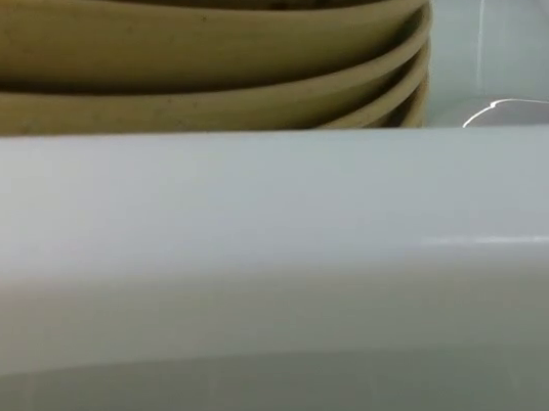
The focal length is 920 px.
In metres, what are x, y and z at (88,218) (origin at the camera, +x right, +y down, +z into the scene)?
(-0.025, 0.002, 0.127)

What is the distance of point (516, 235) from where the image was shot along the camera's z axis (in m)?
0.13

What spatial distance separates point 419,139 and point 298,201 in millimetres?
25

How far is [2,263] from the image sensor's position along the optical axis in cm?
12.2

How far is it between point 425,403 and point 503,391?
1.4 cm

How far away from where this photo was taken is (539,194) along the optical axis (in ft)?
0.43

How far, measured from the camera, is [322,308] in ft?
0.43

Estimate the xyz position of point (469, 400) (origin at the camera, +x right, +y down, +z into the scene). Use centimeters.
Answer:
(3.4, 3.5, 15.9)

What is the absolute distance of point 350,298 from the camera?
0.13 metres

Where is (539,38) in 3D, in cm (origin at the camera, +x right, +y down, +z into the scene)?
(14.4, -9.1, 50.1)

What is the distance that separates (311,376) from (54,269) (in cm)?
4.8

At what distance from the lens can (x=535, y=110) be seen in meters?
0.44

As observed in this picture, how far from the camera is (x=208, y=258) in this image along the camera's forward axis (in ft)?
0.40

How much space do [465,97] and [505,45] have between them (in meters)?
0.06

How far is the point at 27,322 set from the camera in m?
0.13

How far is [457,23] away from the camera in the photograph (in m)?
0.52

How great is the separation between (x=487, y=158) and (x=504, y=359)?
35 mm
